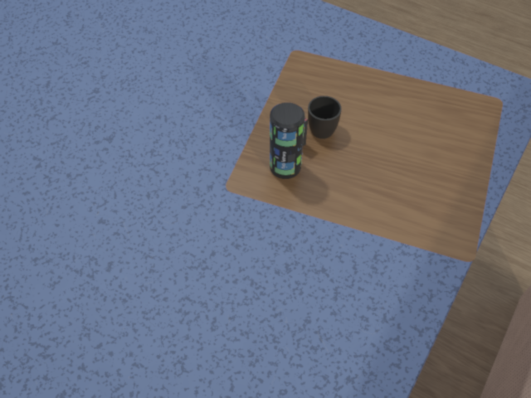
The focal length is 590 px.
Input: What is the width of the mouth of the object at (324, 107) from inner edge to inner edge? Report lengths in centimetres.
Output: 5.1
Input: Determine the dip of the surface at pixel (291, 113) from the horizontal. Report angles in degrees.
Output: 0
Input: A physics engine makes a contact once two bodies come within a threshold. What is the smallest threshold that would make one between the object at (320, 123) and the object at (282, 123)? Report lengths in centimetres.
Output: 5.2
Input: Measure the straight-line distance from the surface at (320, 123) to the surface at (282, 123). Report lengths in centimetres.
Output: 13.4
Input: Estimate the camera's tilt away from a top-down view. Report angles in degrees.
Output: 34
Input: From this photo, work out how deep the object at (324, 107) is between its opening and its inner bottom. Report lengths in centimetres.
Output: 5.3
